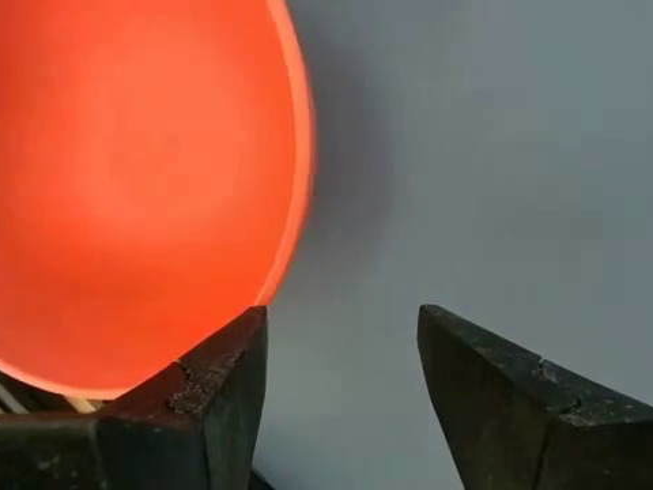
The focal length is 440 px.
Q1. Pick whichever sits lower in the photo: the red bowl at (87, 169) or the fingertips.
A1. The fingertips.

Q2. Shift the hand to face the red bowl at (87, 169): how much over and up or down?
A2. Left by 9.7 cm / up by 2.5 cm.

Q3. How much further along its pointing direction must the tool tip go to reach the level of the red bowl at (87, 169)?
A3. 8.1 cm.

